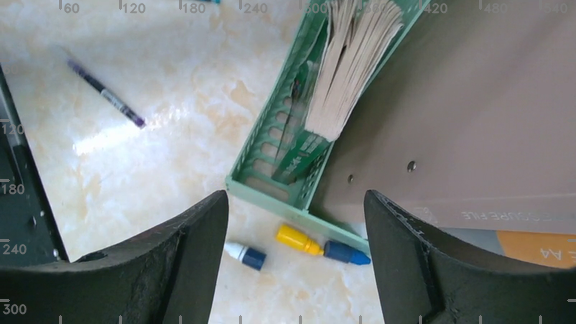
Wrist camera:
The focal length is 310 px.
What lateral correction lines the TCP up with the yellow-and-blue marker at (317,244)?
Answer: Right 1.9 cm
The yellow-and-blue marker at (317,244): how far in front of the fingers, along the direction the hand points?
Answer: 7.6 cm
